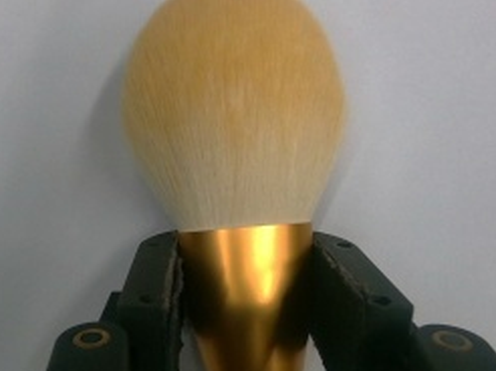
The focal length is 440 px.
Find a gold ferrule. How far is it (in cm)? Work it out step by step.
Pixel: (244, 263)
Edges: (198, 339), (307, 330)
Size in the image = sqrt((307 - 198)^2 + (339 - 330)^2) = 109 px
Physical size ≈ 2.1 cm
Distance = focal length * physical size / size in the image = 440 * 2.1 / 109 = 8.5 cm
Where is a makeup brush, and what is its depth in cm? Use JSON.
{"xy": [232, 101], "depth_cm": 7.0}
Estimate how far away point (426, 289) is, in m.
0.11
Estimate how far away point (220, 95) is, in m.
0.07
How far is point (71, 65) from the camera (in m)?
0.11
